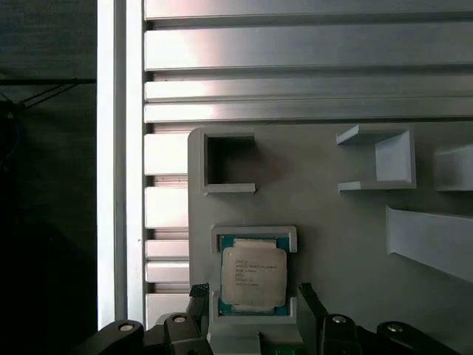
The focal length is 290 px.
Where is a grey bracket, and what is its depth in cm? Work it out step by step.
Position in the image: (395, 155)
Edges: (375, 129), (377, 188)
Apparent span = sqrt((377 - 375)^2 + (188 - 129)^2) = 59 px
True span ≈ 3.5 cm
Distance = focal length * true span / apparent span = 290 * 3.5 / 59 = 17.2 cm
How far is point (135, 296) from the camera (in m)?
0.22
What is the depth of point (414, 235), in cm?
17.7
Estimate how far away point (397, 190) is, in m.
0.21
